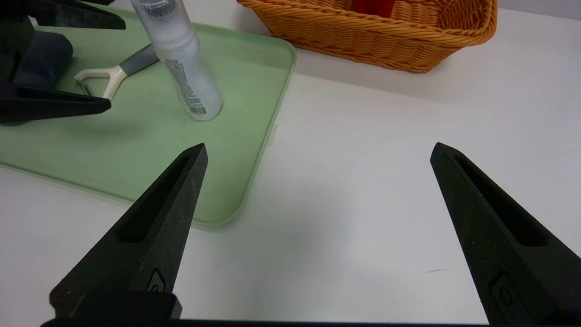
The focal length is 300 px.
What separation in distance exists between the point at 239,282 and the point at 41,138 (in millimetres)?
298

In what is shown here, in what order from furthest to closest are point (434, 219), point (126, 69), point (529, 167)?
point (126, 69) → point (529, 167) → point (434, 219)

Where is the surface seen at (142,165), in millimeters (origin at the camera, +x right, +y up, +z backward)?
(-170, 0, -333)

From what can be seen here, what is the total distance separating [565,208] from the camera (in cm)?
30.7

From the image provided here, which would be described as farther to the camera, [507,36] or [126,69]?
[507,36]

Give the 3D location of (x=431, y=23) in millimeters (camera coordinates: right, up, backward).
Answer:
(197, 201, -414)

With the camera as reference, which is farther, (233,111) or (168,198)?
(233,111)

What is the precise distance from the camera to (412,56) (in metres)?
0.353

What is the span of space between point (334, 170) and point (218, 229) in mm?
139

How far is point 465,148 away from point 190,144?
0.319 metres

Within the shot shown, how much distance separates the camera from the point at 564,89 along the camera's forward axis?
1.239ft

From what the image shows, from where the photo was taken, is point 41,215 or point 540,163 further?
point 540,163

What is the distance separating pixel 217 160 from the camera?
1.098ft

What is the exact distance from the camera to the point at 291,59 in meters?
0.399

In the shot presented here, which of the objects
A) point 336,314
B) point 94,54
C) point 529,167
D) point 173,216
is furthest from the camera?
point 94,54

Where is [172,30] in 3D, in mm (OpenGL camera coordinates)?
(-102, 114, -248)

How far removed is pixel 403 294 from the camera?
272 millimetres

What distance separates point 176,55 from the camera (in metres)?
0.266

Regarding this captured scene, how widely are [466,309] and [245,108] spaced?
31.3 cm

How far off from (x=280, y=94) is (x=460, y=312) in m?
0.300

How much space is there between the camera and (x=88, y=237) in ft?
0.982

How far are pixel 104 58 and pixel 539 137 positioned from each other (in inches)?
22.40

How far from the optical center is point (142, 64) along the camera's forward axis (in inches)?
15.18
